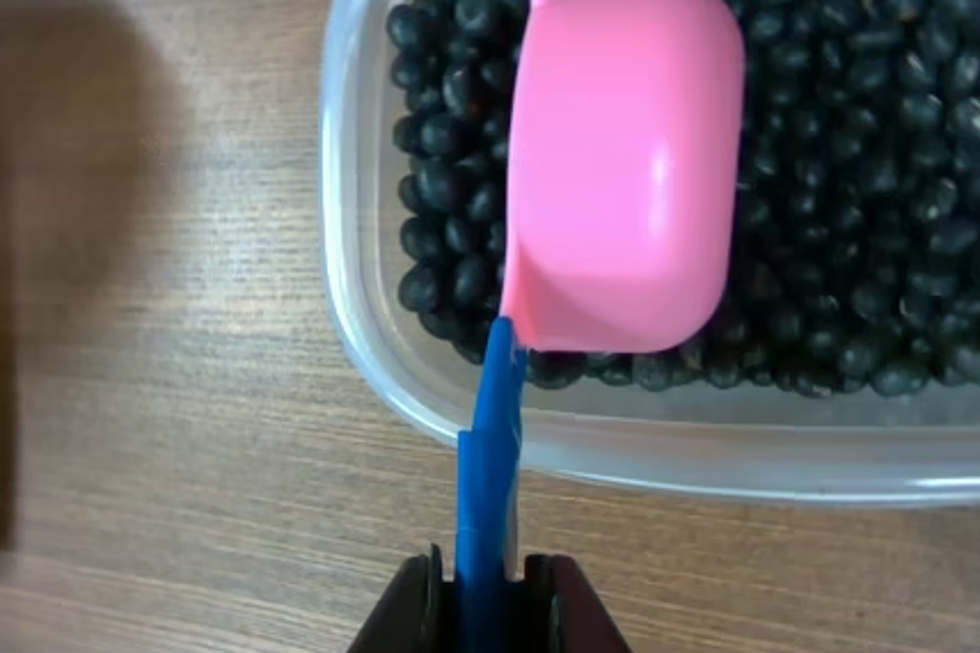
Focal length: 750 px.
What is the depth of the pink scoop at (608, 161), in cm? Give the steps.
Physical size ≈ 3.8 cm
Endpoints: (512, 155), (735, 170)
Apparent size = √((735 − 512)² + (170 − 155)²) = 224 px
Depth = focal length × physical size ÷ apparent size = 750 × 3.8 ÷ 224 = 12.7 cm
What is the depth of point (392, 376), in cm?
14.0
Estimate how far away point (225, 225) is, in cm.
23.5
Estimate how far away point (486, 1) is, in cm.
14.4
